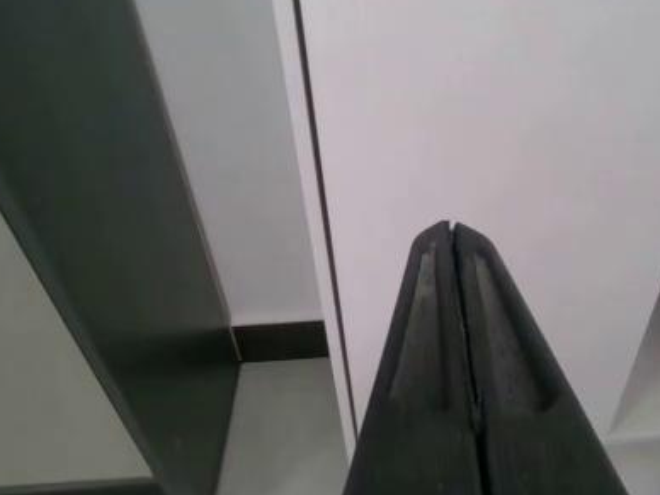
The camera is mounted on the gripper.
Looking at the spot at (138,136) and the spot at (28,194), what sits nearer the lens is the spot at (28,194).
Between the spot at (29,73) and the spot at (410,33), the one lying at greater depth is the spot at (29,73).
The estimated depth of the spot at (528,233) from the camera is 35 cm.
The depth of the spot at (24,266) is 38 cm.
